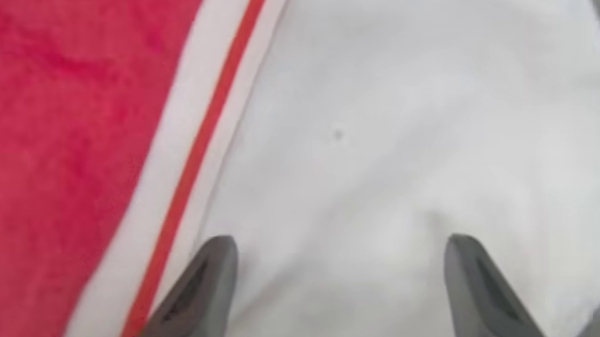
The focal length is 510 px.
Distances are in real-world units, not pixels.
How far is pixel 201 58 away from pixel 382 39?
4.3cm

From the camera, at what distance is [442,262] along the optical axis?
117mm

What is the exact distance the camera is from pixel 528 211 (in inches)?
4.75

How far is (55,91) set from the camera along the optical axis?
0.12m

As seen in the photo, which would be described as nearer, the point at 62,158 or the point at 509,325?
the point at 509,325

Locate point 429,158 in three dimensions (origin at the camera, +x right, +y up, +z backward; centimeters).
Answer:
(3.1, 0.2, -12.1)

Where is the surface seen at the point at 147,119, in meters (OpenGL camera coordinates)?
(-0.035, 0.011, -0.121)

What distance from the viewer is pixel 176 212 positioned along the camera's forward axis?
0.12 meters

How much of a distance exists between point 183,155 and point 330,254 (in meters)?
0.04

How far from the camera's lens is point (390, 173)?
4.70 inches

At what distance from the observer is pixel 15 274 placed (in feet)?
0.38

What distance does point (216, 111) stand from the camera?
0.12 metres

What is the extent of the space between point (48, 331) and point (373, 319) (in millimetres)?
72

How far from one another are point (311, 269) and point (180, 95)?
5.0cm

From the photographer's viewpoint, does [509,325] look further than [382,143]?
No

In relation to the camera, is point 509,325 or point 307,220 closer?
point 509,325

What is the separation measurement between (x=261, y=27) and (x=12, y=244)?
0.243 ft

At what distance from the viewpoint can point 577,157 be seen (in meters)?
0.12

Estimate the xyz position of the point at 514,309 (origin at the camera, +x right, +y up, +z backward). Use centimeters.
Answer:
(3.5, -2.3, -8.2)

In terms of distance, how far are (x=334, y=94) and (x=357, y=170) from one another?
0.02m

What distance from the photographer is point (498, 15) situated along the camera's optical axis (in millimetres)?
123
